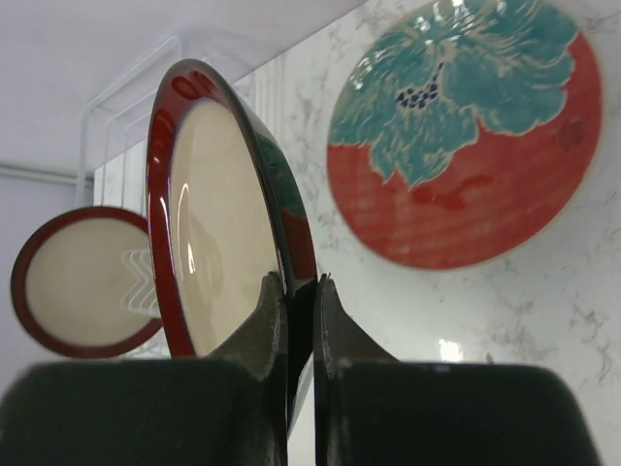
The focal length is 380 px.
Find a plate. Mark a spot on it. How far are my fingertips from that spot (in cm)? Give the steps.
Where the fingertips would meet: pixel (303, 287), depth ≈ 14.9 cm
Plate: pixel (467, 125), depth ≈ 29.4 cm
Forward = object depth − fingertip depth = 29.4 − 14.9 = 14.5 cm
Right of the fingertips ≈ 12.5 cm
Down from the fingertips ≈ -10.5 cm
Total distance = √(forward² + right² + down²) = √(14.5² + 12.5² + (-10.5)²) = 21.8 cm
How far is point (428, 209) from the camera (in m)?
0.31
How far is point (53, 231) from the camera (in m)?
0.47
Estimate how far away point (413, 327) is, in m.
0.33
